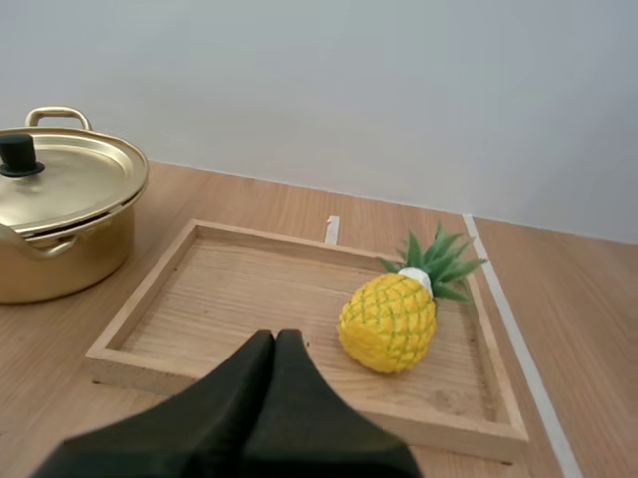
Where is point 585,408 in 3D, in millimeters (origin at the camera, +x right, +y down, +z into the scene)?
(186, 117, 269)

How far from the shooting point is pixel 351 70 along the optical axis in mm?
404

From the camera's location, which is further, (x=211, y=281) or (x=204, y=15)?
(x=204, y=15)

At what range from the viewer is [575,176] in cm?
44.5

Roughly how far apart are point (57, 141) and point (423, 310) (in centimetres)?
34.1

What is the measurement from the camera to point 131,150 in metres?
0.338

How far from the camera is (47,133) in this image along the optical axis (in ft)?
1.127

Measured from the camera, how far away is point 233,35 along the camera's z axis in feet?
1.305

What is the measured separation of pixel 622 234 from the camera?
47.9 cm

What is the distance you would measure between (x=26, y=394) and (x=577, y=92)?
52.8 cm

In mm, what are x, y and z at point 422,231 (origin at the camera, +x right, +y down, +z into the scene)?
(114, -13, 439)

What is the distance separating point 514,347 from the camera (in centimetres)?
31.0

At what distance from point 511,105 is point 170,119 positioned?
385mm

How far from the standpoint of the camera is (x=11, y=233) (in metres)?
0.219

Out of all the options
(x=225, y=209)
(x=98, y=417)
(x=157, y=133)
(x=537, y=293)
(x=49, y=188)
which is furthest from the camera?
(x=157, y=133)

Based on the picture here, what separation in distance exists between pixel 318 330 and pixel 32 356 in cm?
18.7

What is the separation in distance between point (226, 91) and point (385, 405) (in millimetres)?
367

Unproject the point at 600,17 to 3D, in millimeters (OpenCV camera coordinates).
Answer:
(259, -209, 355)

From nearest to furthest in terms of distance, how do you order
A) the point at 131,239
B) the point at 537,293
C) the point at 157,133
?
the point at 131,239, the point at 537,293, the point at 157,133

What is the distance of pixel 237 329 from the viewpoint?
10.84 inches

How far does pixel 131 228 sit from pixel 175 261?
0.154 ft

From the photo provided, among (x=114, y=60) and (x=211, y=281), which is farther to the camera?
(x=114, y=60)

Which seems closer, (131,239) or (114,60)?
(131,239)
